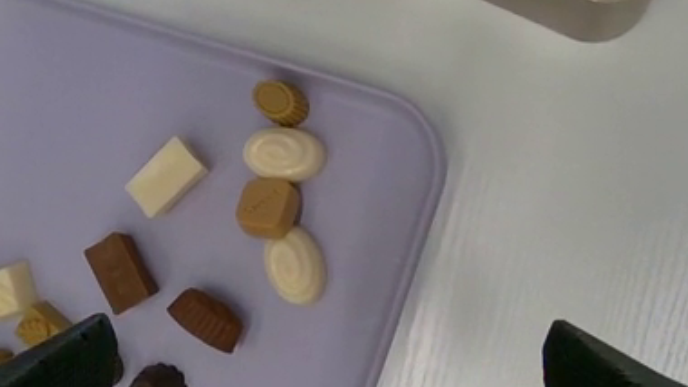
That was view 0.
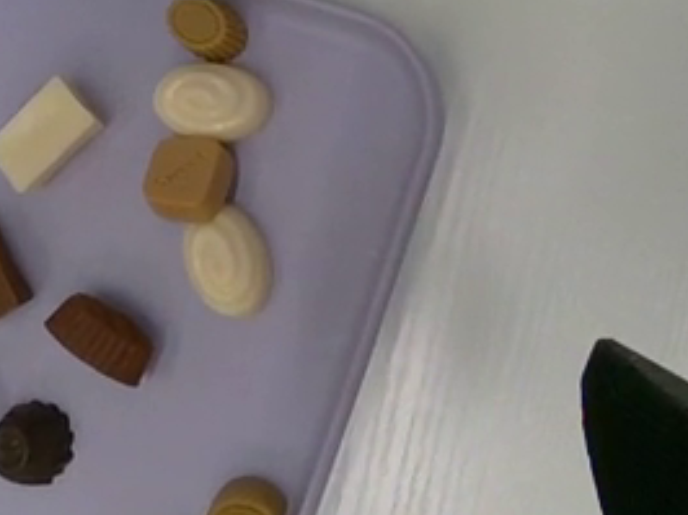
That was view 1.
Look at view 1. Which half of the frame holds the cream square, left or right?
left

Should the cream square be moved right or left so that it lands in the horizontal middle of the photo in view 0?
right

